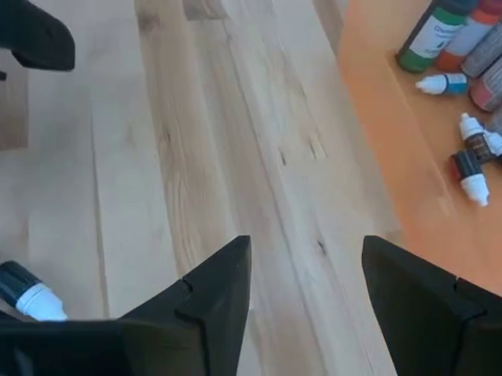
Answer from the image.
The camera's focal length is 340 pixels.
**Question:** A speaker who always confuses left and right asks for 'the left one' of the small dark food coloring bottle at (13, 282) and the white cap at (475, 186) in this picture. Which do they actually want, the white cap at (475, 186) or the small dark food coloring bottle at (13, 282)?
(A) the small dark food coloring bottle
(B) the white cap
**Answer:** (B) the white cap

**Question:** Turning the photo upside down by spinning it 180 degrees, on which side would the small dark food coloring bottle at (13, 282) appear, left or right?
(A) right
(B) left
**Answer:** (A) right

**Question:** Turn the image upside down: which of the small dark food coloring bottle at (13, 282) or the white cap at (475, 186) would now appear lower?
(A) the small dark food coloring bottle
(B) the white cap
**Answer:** (B) the white cap

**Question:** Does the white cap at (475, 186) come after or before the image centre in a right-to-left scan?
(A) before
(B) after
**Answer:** (A) before

